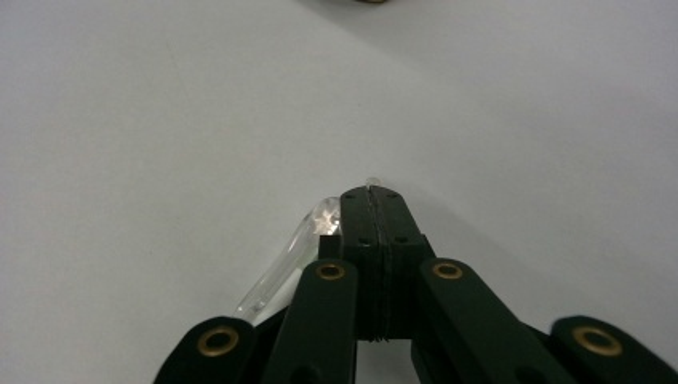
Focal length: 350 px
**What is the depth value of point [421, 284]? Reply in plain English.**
Along the camera's viewing axis, point [421, 284] is 0.068 m out.

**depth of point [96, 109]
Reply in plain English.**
By my estimate, point [96, 109] is 0.156 m from the camera.

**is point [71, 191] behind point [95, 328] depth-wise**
Yes

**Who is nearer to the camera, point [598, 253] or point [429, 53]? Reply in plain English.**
Between point [598, 253] and point [429, 53], the one that comes first in depth is point [598, 253].

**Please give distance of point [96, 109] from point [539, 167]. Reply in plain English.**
Measured in 3D, the distance from point [96, 109] to point [539, 167] is 0.184 m.

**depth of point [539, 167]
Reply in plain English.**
Relative to the camera, point [539, 167] sits at a depth of 0.119 m.

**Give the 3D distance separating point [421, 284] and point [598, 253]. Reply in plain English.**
A straight line from point [421, 284] to point [598, 253] would be 0.072 m long.

